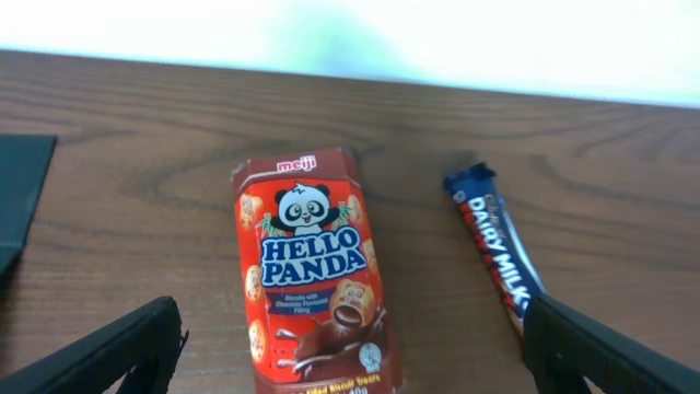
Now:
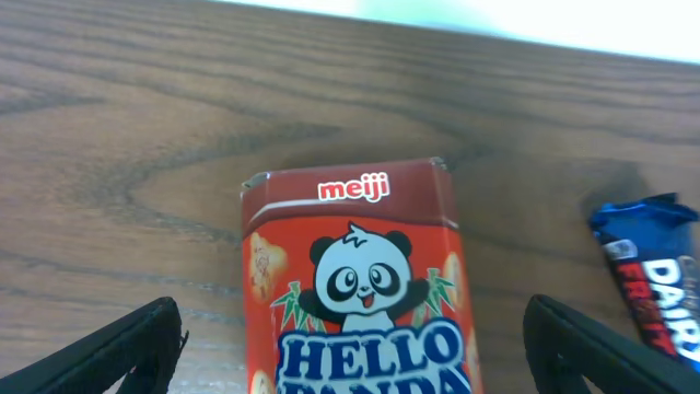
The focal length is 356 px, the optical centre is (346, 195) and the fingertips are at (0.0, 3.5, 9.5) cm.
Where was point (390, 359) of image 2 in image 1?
[321, 247]
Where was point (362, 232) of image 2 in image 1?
[302, 186]
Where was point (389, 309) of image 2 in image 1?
[319, 222]
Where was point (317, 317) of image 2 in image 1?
[281, 229]
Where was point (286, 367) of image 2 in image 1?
[265, 255]
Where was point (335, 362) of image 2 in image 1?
[291, 250]
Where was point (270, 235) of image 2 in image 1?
[252, 192]
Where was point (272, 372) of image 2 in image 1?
[258, 260]
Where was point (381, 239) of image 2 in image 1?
[312, 188]
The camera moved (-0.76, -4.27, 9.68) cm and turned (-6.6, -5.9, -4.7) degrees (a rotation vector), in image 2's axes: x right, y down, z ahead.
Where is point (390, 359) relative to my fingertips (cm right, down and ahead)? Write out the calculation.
In image 1: (321, 247)
Lens distortion: small
With the camera's turn undone = (321, 247) rotated by (6.6, 5.9, 4.7) degrees = (355, 205)
Shift in y = 205 − 359 = -154 px
Pixels from centre = 205 − 195 = 10 px
Depth = (focal length × move down − pixels from centre × move ahead) / shift = (356 × (-4.27) − 10 × 9.68) / (-154) = (-1520.12 − 96.8) / (-154) = -1616.92 / (-154) = 10.5 cm
Right of the camera = (x − centre x) × depth / focal length = (390 − 346) × 10.5 / 356 = 1.3 cm
Down from the camera = (y − centre y) × depth / focal length = (359 − 195) × 10.5 / 356 = 4.8 cm
Offset = (right, down, depth) − fingertips = (1.3, 4.8, 10.5) − (0.0, 3.5, 9.5) = (1.3, 1.3, 1.0) cm
Between the fingers? maybe
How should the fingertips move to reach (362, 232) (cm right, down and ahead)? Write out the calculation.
In image 1: (302, 186)
Lens distortion: small
With the camera's turn undone = (302, 186) rotated by (6.6, 5.9, 4.7) degrees = (341, 143)
Shift in y = 143 − 232 = -89 px
Pixels from centre = 143 − 195 = -52 px
Depth = (focal length × move down − pixels from centre × move ahead) / shift = (356 × (-4.27) − (-52) × 9.68) / (-89) = (-1520.12 − (-503.36)) / (-89) = -1016.76 / (-89) = 11.4 cm
Right of the camera = (x − centre x) × depth / focal length = (362 − 346) × 11.4 / 356 = 0.5 cm
Down from the camera = (y − centre y) × depth / focal length = (232 − 195) × 11.4 / 356 = 1.2 cm
Offset = (right, down, depth) − fingertips = (0.5, 1.2, 11.4) − (0.0, 3.5, 9.5) = (0.5, -2.3, 1.9) cm
Between the fingers? no
